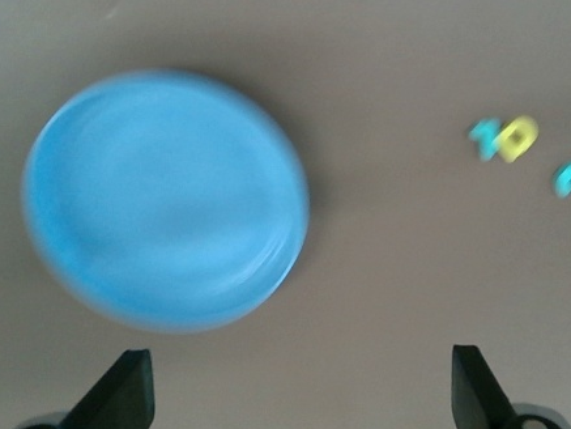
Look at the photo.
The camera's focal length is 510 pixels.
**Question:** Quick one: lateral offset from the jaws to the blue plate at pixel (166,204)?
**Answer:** Left 11.8 centimeters.

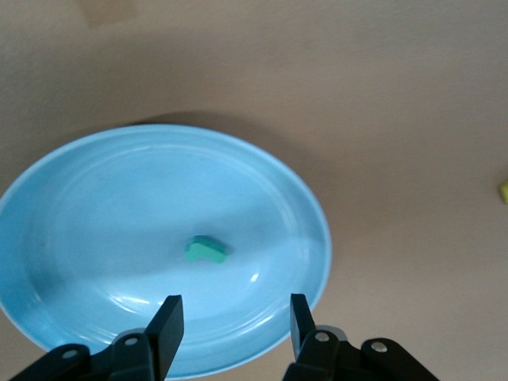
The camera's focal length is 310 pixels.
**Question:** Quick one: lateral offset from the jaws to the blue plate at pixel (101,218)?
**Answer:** Left 8.1 centimeters.

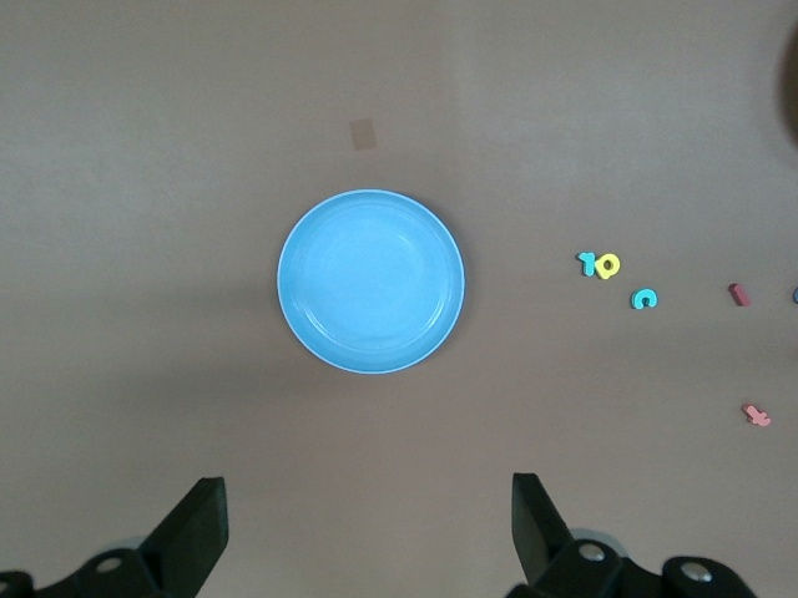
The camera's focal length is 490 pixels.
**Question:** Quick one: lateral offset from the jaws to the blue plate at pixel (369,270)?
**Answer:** Left 2.6 centimeters.

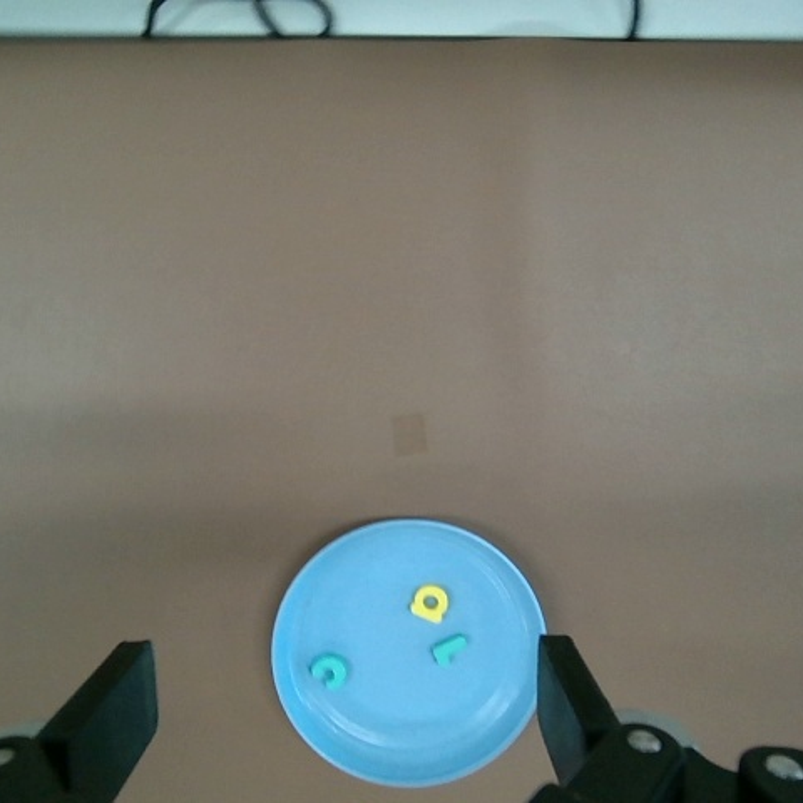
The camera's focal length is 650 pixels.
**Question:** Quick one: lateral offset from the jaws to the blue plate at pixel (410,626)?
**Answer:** Right 2.4 centimeters.

